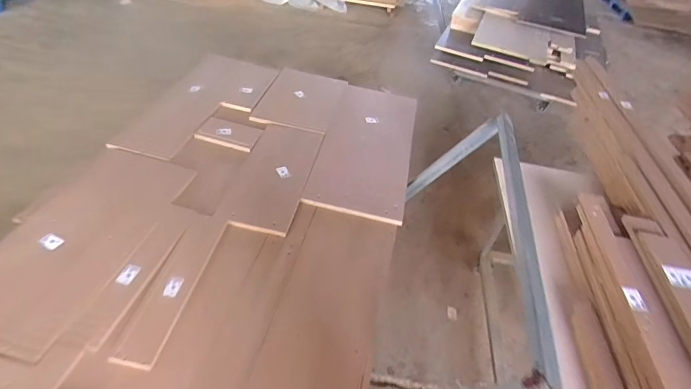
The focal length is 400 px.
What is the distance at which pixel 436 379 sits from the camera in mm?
1555

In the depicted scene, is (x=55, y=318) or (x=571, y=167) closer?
(x=55, y=318)

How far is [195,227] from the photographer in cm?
129.2

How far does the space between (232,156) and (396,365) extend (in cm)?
104.5

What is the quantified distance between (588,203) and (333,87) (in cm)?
129.8

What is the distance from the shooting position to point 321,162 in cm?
158.7

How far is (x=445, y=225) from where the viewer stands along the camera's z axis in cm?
215.8

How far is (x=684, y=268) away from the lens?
1039mm

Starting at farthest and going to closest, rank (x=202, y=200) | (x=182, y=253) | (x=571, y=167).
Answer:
(x=571, y=167) > (x=202, y=200) > (x=182, y=253)

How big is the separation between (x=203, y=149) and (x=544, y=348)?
1.36m

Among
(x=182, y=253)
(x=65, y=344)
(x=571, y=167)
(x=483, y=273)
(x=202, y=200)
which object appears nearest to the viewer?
(x=65, y=344)

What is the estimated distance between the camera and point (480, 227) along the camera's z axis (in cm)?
203.2

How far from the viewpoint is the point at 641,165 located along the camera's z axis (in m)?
1.35

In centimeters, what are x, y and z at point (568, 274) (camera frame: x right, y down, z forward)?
(67.0, 24.1, 119.4)

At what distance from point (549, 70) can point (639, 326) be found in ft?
6.65

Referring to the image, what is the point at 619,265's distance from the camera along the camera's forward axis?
1.08 metres

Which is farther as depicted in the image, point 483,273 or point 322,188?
point 483,273

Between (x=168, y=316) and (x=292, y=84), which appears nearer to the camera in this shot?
(x=168, y=316)

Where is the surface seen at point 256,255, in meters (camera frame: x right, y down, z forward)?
(-0.286, 0.193, 1.270)

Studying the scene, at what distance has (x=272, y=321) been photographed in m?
1.11

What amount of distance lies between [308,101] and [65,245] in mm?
1167

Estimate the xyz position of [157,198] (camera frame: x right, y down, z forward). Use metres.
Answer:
(-0.620, 0.013, 1.311)

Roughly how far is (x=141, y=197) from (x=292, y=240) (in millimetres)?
515
